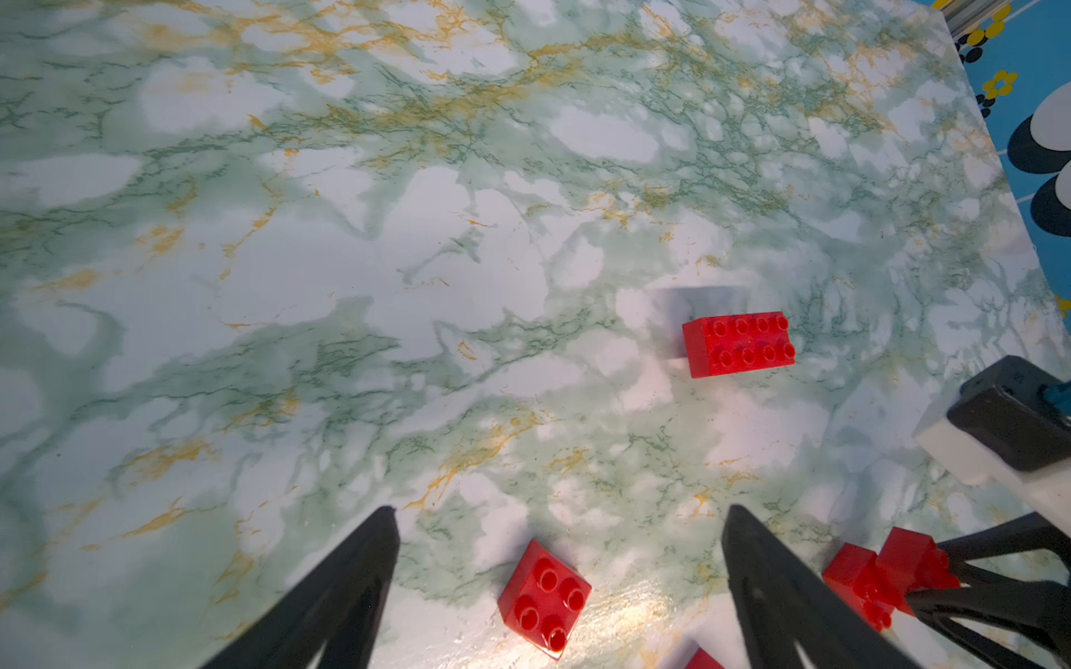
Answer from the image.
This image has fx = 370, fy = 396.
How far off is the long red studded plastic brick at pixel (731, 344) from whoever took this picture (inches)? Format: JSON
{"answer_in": 8.6}
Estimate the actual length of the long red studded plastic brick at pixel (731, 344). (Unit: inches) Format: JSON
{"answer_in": 2.5}
